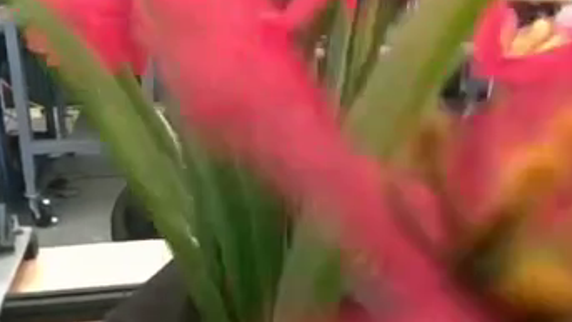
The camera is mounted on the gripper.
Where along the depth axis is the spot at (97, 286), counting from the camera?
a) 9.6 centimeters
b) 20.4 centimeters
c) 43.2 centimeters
c) 43.2 centimeters

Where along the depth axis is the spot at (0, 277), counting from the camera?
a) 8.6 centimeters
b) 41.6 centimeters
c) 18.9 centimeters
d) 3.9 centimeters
b) 41.6 centimeters

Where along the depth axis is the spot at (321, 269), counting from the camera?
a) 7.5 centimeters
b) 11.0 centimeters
a) 7.5 centimeters

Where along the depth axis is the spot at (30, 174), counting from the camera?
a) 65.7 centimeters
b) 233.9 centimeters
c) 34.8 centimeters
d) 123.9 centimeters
b) 233.9 centimeters

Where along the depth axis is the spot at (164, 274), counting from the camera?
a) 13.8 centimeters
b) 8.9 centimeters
b) 8.9 centimeters

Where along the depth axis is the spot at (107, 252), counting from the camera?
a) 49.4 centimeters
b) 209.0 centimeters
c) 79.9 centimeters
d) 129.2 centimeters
a) 49.4 centimeters

